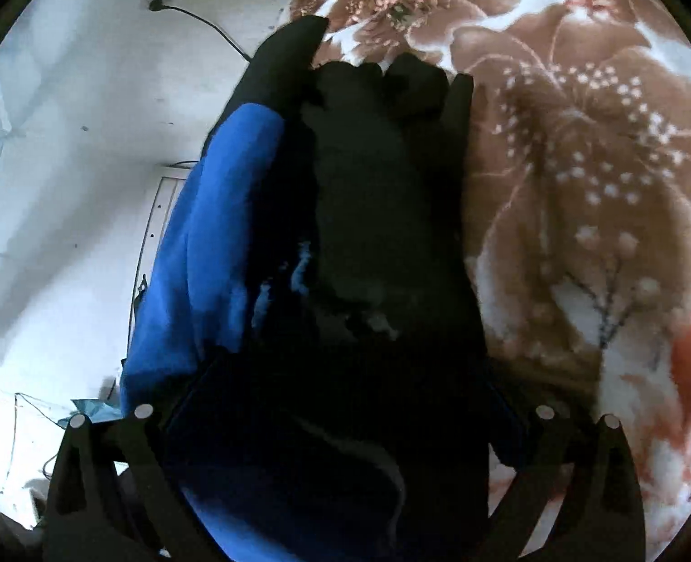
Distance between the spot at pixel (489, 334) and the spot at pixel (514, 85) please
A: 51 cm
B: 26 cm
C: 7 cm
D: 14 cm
D
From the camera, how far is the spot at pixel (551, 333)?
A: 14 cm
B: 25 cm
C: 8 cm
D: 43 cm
C
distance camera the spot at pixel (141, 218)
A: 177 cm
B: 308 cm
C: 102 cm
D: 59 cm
C
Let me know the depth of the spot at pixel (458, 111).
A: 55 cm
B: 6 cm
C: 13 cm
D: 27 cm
C
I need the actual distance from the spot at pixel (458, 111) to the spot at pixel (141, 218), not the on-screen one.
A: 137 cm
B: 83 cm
A
